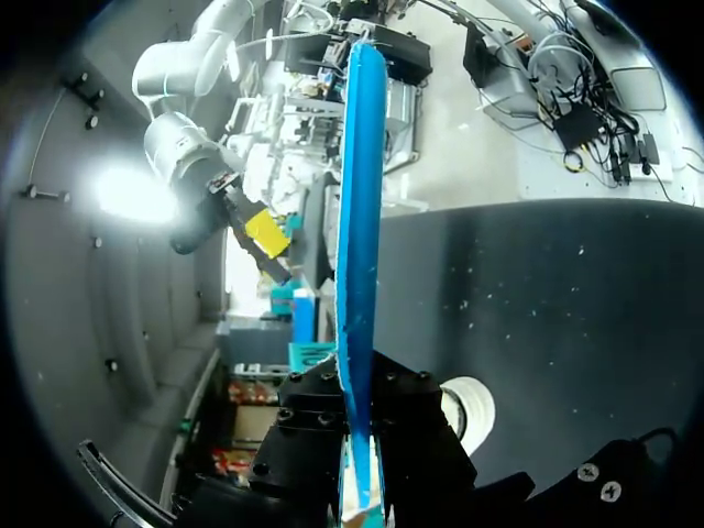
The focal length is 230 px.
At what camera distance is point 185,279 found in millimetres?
4044

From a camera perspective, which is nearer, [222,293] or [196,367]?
[196,367]

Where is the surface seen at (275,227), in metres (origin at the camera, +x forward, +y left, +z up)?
(0.188, 0.075, 0.039)

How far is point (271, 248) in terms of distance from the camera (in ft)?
0.615

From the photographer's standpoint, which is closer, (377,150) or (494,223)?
(377,150)

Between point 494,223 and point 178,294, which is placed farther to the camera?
point 178,294

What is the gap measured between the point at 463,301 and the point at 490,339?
5.5cm

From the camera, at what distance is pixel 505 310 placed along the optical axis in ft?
0.592

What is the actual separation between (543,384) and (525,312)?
0.065 metres

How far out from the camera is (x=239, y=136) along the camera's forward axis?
3.559 feet

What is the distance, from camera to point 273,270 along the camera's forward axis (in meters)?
0.277

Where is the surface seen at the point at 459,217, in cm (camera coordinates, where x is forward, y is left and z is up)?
(24.7, -11.1, 6.4)

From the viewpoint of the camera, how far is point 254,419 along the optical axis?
307.1 cm

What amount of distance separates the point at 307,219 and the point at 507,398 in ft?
6.513

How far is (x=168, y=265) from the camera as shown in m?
3.256

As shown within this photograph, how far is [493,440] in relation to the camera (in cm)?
15.9

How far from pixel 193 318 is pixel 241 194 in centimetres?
584.6
